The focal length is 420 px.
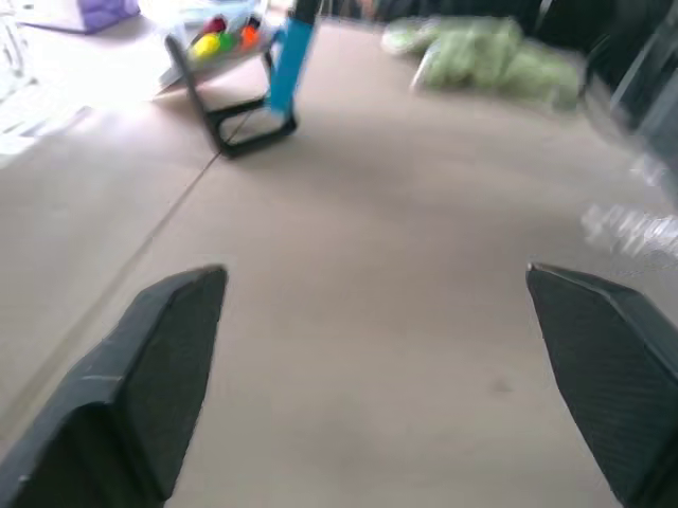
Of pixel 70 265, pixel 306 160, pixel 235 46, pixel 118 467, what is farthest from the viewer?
pixel 306 160

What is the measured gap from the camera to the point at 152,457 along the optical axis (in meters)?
0.063

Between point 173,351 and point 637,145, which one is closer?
point 173,351

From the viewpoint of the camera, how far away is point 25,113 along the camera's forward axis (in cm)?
31.4

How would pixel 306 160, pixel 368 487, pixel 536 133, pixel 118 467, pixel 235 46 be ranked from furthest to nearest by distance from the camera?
pixel 536 133 → pixel 306 160 → pixel 235 46 → pixel 368 487 → pixel 118 467

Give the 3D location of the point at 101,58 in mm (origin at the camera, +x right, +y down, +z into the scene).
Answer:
(-251, -210, 430)

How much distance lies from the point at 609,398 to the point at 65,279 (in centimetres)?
24.4

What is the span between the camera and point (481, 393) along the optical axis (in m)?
0.195

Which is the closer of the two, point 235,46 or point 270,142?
point 235,46

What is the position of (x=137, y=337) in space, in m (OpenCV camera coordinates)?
(-0.031, 0.012, 0.064)

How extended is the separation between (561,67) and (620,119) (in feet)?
0.310

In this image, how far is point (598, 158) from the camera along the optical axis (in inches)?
15.94

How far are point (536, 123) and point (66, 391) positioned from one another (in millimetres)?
491

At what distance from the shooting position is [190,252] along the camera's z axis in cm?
24.7

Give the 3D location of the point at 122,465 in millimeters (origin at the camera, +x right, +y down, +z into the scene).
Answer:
(-32, 30, 60)

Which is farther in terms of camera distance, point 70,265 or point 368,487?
point 70,265

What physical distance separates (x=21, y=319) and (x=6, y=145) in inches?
6.84

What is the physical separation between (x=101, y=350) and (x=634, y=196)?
422mm

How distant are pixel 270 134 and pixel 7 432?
25.6 centimetres

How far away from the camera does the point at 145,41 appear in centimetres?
47.5

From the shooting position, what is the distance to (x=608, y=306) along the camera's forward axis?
0.233 feet

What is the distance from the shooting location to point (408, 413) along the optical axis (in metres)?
0.186

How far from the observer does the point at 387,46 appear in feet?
1.843
